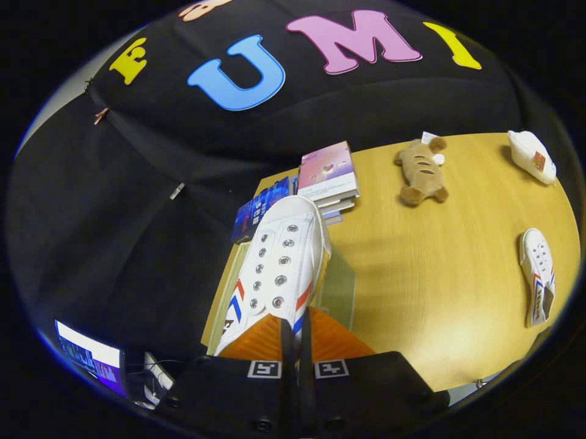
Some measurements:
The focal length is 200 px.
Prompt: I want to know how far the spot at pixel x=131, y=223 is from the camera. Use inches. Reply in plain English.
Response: Relative to the camera, the spot at pixel x=131, y=223 sits at a depth of 27.1 inches.

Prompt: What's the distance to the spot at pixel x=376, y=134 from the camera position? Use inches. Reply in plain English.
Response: The spot at pixel x=376, y=134 sits 24.9 inches from the camera.

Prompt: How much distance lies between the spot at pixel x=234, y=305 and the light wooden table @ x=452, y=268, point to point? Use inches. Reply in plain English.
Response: The straight-line distance between the spot at pixel x=234, y=305 and the light wooden table @ x=452, y=268 is 15.3 inches.

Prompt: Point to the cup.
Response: I can't see the cup here.

